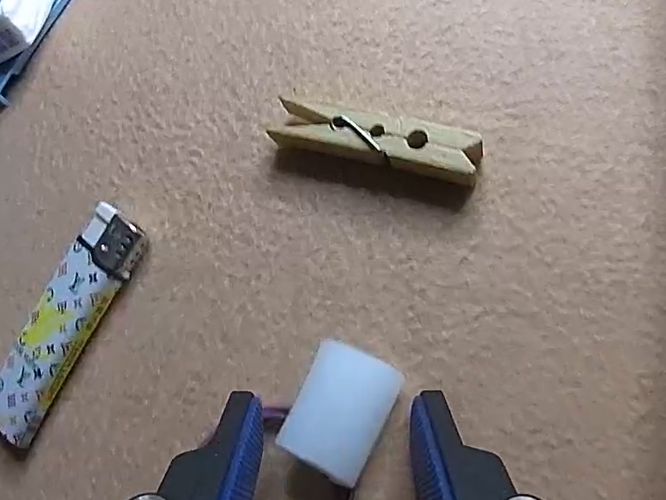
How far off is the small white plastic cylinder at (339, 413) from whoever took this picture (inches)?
4.6 in or so.

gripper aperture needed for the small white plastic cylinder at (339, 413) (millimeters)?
The small white plastic cylinder at (339, 413): about 21 mm.

